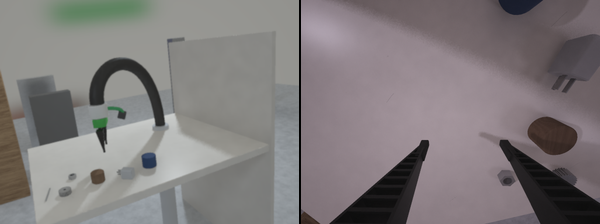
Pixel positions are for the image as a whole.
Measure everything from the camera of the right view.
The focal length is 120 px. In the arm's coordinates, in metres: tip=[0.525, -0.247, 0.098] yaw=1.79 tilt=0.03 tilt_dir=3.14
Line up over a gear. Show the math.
Gear: pixel (566, 175)
Where the gripper would land: (460, 118)
Offset right in the picture: about 0.188 m
Offset up in the picture: about -0.107 m
Picture right, in the arm's axes = (cos(yaw), sin(yaw)) = (cos(1.79), sin(1.79)) = (-0.217, 0.976)
Picture up, in the arm's axes = (-sin(yaw), cos(yaw)) = (-0.976, -0.217)
Move = offset right * picture right + offset up * picture up = 0.188 * (-0.217, 0.976) + (-0.107) * (-0.976, -0.217) = (0.064, 0.207) m
Target = tip + move = (0.525, -0.247) + (0.064, 0.207) = (0.589, -0.040) m
Length of the move = sqrt(0.064^2 + 0.207^2) = 0.217 m
Lined up before the move (within 0.02 m)? 0.217 >= 0.02, so no
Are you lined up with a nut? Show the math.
Nut: pixel (505, 175)
Where the gripper would land: (460, 118)
Offset right in the picture: about 0.083 m
Offset up in the picture: about -0.110 m
Picture right, in the arm's axes = (cos(yaw), sin(yaw)) = (cos(1.79), sin(1.79)) = (-0.217, 0.976)
Picture up, in the arm's axes = (-sin(yaw), cos(yaw)) = (-0.976, -0.217)
Move = offset right * picture right + offset up * picture up = 0.083 * (-0.217, 0.976) + (-0.110) * (-0.976, -0.217) = (0.089, 0.105) m
Target = tip + move = (0.525, -0.247) + (0.089, 0.105) = (0.614, -0.142) m
Length of the move = sqrt(0.089^2 + 0.105^2) = 0.138 m
Lined up (within 0.02 m)? 0.138 >= 0.02, so no
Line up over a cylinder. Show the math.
Cylinder: pixel (552, 136)
Where the gripper would land: (460, 118)
Offset right in the picture: about 0.124 m
Offset up in the picture: about -0.012 m
Picture right, in the arm's axes = (cos(yaw), sin(yaw)) = (cos(1.79), sin(1.79)) = (-0.217, 0.976)
Picture up, in the arm's axes = (-sin(yaw), cos(yaw)) = (-0.976, -0.217)
Move = offset right * picture right + offset up * picture up = 0.124 * (-0.217, 0.976) + (-0.012) * (-0.976, -0.217) = (-0.015, 0.124) m
Target = tip + move = (0.525, -0.247) + (-0.015, 0.124) = (0.510, -0.123) m
Length of the move = sqrt((-0.015)^2 + 0.124^2) = 0.125 m
Lined up before the move (within 0.02 m)? 0.125 >= 0.02, so no
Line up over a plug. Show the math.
Plug: pixel (576, 61)
Where the gripper would land: (460, 118)
Offset right in the picture: about 0.126 m
Offset up in the picture: about 0.082 m
Picture right, in the arm's axes = (cos(yaw), sin(yaw)) = (cos(1.79), sin(1.79)) = (-0.217, 0.976)
Picture up, in the arm's axes = (-sin(yaw), cos(yaw)) = (-0.976, -0.217)
Move = offset right * picture right + offset up * picture up = 0.126 * (-0.217, 0.976) + 0.082 * (-0.976, -0.217) = (-0.107, 0.105) m
Target = tip + move = (0.525, -0.247) + (-0.107, 0.105) = (0.418, -0.142) m
Length of the move = sqrt((-0.107)^2 + 0.105^2) = 0.150 m
Lined up before the move (within 0.02 m)? 0.150 >= 0.02, so no
